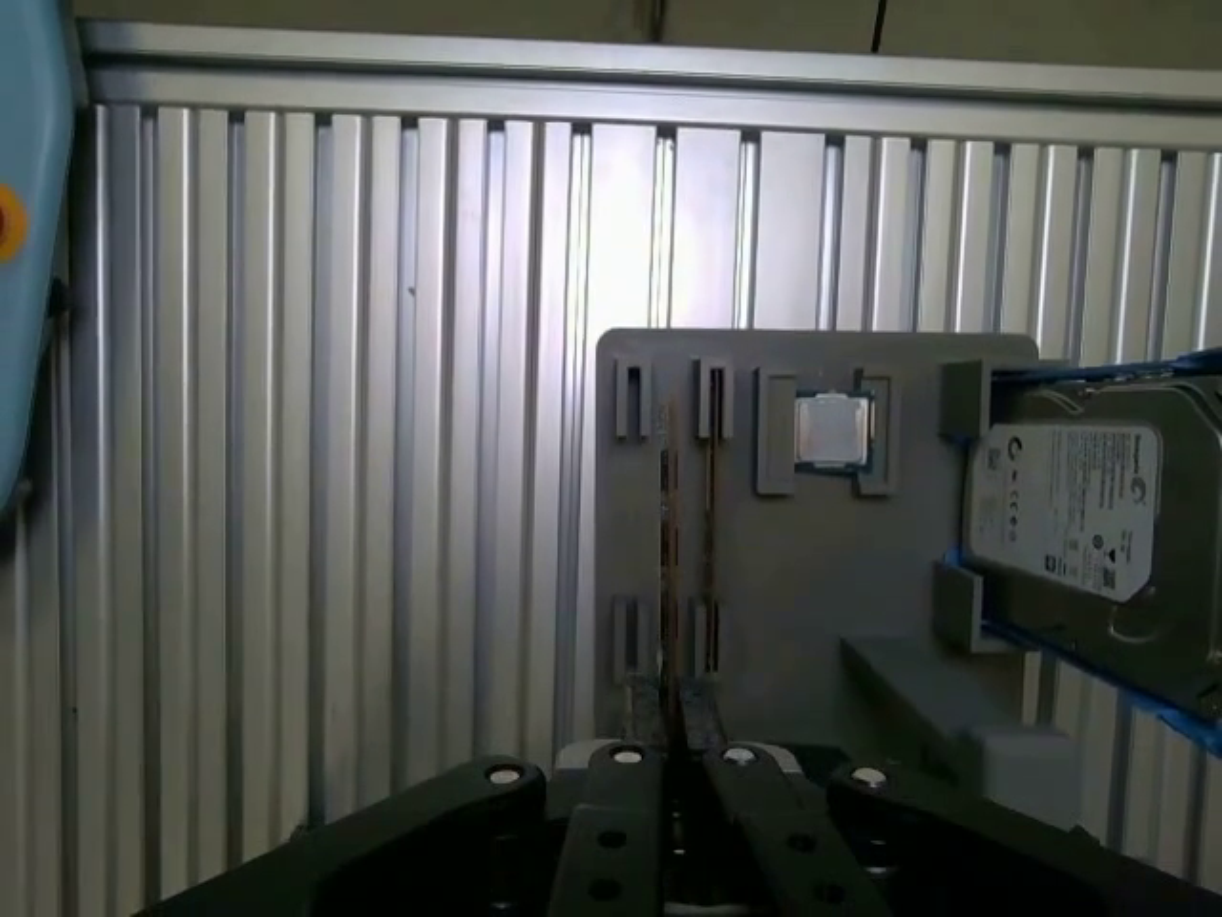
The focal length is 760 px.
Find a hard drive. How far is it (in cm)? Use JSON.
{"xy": [1093, 501], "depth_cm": 25.9}
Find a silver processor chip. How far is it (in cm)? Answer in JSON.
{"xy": [833, 430], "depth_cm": 33.9}
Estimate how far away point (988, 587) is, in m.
0.324
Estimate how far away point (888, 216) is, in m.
0.348
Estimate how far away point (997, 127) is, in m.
0.347
